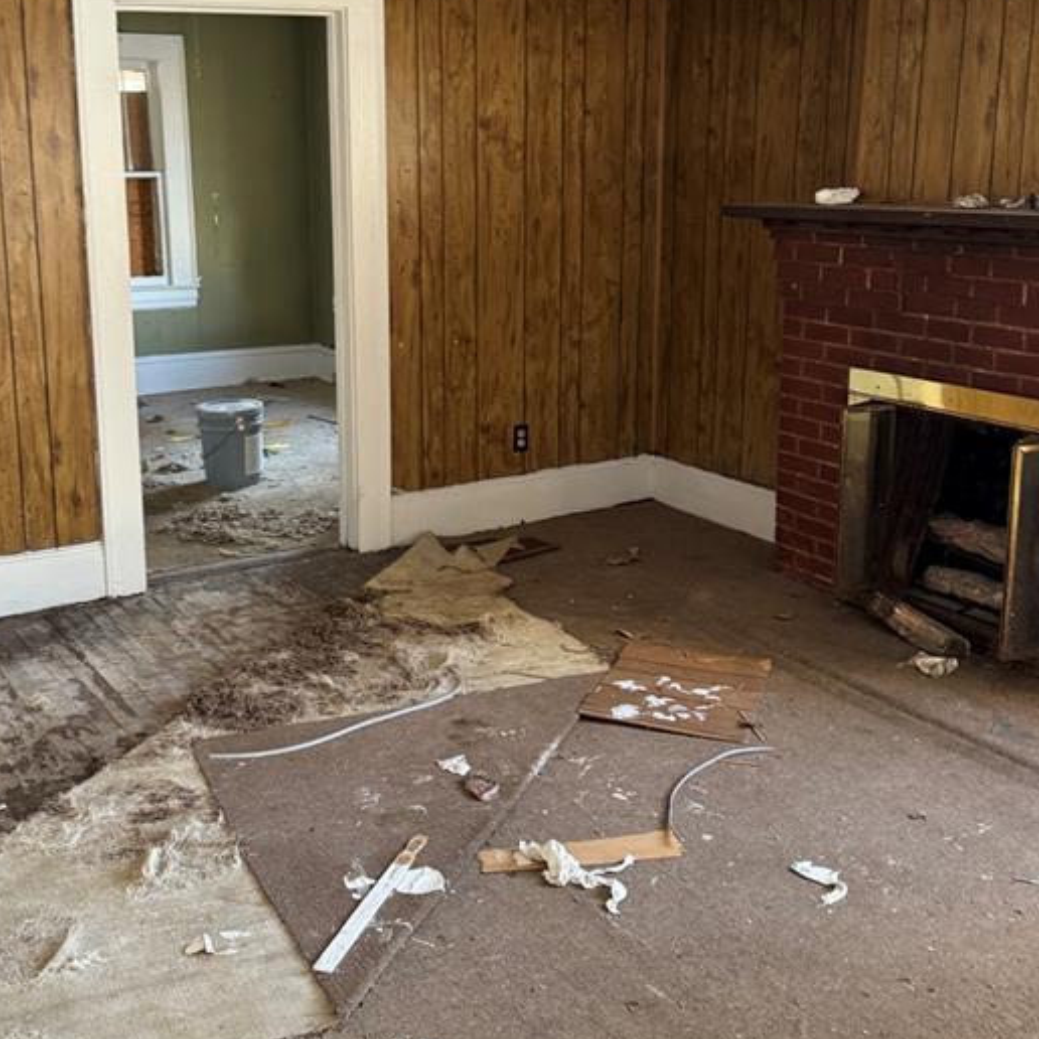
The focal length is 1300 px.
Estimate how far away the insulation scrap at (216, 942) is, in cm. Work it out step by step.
Endpoints: (184, 946), (246, 942)
Real span ≈ 12.2 cm
Span in pixels = √((246 - 184)² + (946 - 942)²) = 62 px
Distance from the camera = focal length · real span / span in pixels = 1300 · 12.2 / 62 = 255.8 cm
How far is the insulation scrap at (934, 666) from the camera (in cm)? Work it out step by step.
Endpoints: (909, 659), (958, 667)
Real span ≈ 14.9 cm
Span in pixels = √((958 - 909)² + (667 - 659)²) = 50 px
Distance from the camera = focal length · real span / span in pixels = 1300 · 14.9 / 50 = 387.4 cm
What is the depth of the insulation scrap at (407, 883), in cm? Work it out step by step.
Endpoints: (342, 886), (444, 878)
Real span ≈ 22.1 cm
Span in pixels = √((444 - 342)² + (886 - 878)²) = 102 px
Distance from the camera = focal length · real span / span in pixels = 1300 · 22.1 / 102 = 281.7 cm
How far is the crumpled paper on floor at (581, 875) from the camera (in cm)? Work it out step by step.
Endpoints: (515, 853), (623, 879)
Real span ≈ 24.3 cm
Span in pixels = √((623 - 515)² + (879 - 853)²) = 111 px
Distance from the camera = focal length · real span / span in pixels = 1300 · 24.3 / 111 = 284.6 cm
